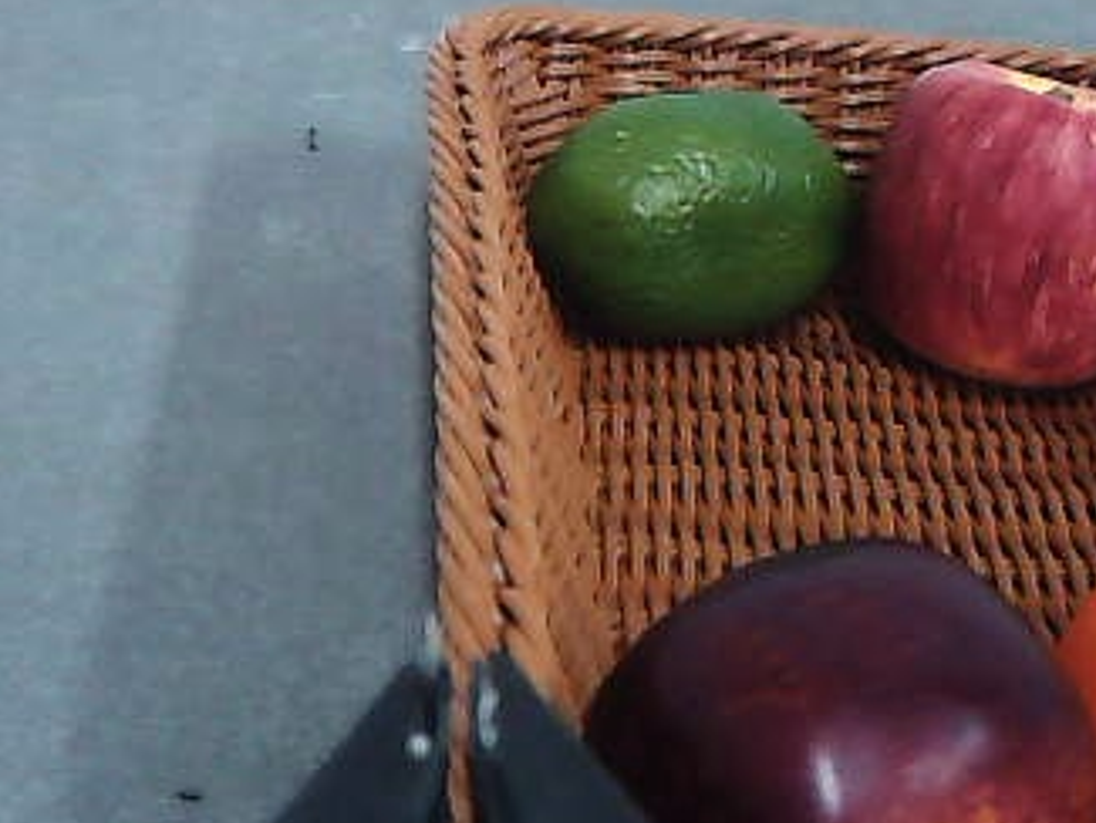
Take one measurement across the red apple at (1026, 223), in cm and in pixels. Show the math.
True span ≈ 6.6 cm
Opposite edges: (995, 377), (1056, 84)
Apparent span = sqrt((1056 - 995)^2 + (377 - 84)^2) = 299 px
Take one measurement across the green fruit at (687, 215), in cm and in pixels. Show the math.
True span ≈ 5.7 cm
Opposite edges: (687, 92), (687, 338)
Apparent span = 338 - 92 = 246 px
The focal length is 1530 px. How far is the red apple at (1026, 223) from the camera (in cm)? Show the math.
Depth = focal length * true span / apparent span = 1530 * 6.6 / 299 = 33.8 cm
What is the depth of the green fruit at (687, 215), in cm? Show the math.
Depth = focal length * true span / apparent span = 1530 * 5.7 / 246 = 35.5 cm
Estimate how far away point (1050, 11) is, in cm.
63.0
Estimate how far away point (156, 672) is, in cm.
27.9
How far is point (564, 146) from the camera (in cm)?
35.4
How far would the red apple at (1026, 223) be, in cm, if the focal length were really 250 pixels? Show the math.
Depth = focal length * true span / apparent span = 250 * 6.6 / 299 = 5.5 cm
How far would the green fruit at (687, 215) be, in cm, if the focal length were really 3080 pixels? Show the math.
Depth = focal length * true span / apparent span = 3080 * 5.7 / 246 = 71.4 cm
